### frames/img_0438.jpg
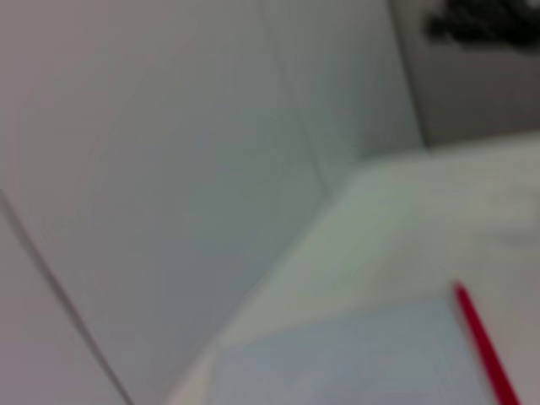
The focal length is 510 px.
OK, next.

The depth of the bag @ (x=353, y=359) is 450 millimetres.
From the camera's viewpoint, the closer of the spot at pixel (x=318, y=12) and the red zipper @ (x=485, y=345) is the red zipper @ (x=485, y=345).
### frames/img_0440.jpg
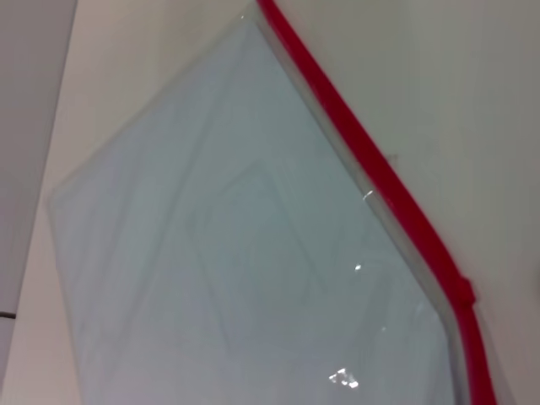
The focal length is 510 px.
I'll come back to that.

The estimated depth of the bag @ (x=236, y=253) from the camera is 324 millimetres.
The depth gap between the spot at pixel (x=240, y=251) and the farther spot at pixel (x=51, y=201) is 125 millimetres.
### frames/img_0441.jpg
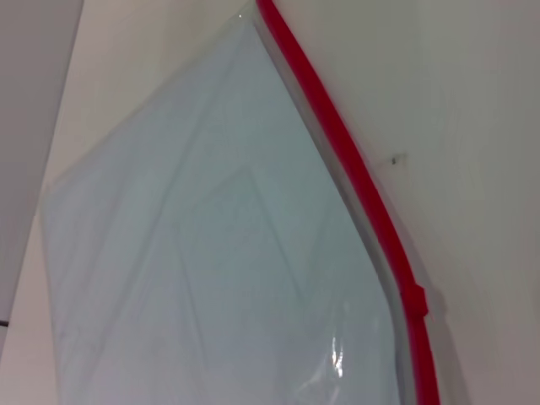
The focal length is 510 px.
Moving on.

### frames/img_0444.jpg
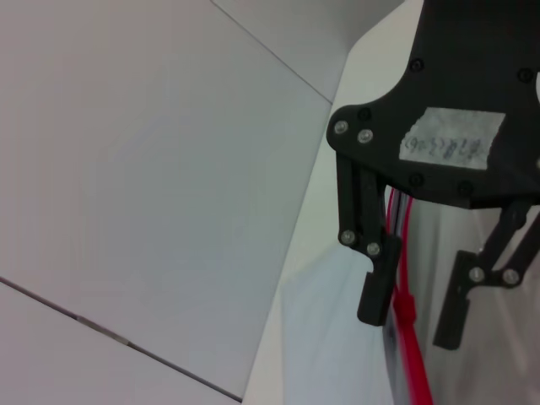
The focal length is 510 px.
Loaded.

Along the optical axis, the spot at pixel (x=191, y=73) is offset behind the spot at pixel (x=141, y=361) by 161 millimetres.
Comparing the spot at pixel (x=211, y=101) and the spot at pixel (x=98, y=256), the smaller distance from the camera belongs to the spot at pixel (x=98, y=256).
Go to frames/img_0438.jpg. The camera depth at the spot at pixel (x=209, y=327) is 567 millimetres.
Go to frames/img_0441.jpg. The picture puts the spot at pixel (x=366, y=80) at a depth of 267 millimetres.
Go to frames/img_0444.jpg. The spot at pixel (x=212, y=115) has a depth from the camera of 604 millimetres.
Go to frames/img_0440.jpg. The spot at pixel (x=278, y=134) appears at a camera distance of 324 millimetres.
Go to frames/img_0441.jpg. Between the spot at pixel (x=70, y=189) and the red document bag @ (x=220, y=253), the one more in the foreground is the red document bag @ (x=220, y=253).
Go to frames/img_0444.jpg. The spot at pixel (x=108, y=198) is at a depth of 484 millimetres.
